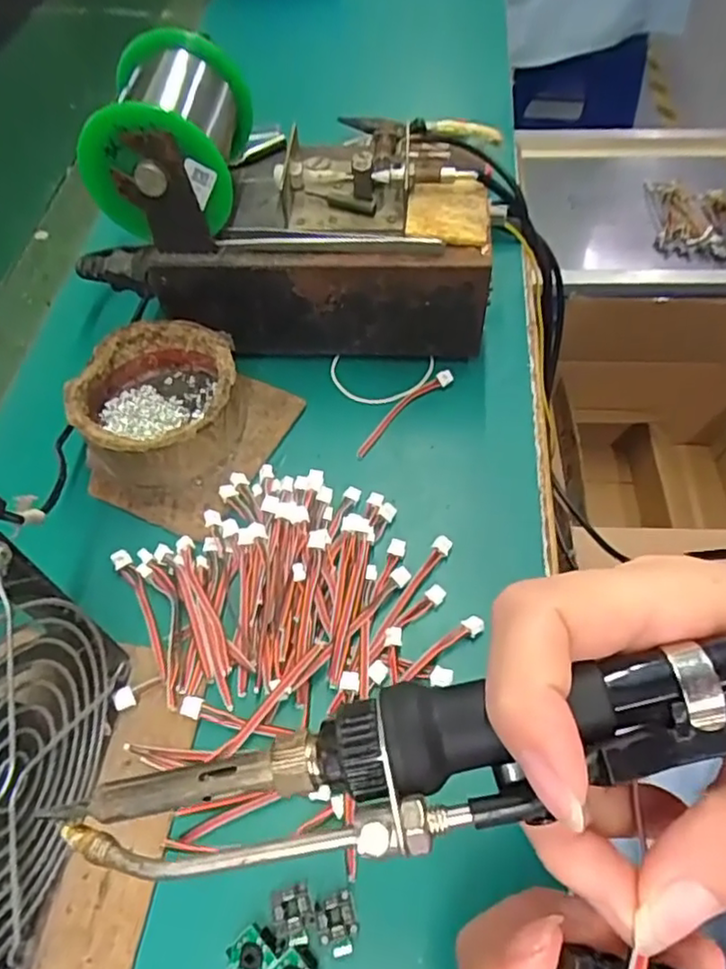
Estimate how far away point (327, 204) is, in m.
0.296
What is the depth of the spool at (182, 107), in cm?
31.6
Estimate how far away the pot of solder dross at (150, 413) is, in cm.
33.7
